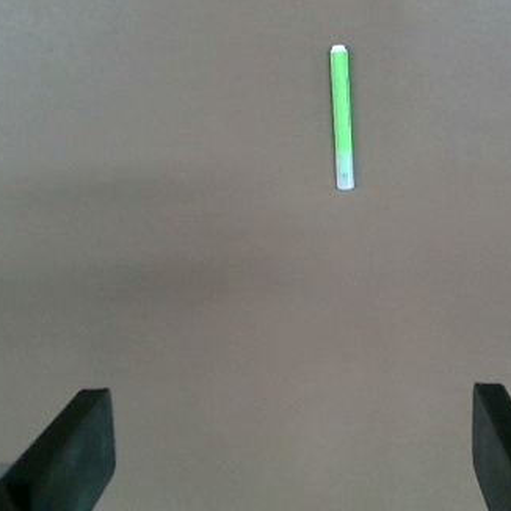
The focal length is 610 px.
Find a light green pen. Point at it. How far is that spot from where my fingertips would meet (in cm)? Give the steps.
Where the fingertips would meet: at (295, 396), depth ≈ 16.4 cm
Light green pen: at (337, 54), depth ≈ 54.9 cm
Ahead = object depth - fingertip depth = 54.9 - 16.4 = 38.5 cm
Right of the fingertips ≈ 1.4 cm
Down from the fingertips ≈ -16.4 cm
Distance = √(ahead² + right² + down²) = √(38.5² + 1.4² + (-16.4)²) = 41.9 cm
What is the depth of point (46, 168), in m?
0.58
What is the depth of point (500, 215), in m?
0.58
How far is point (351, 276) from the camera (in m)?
0.59
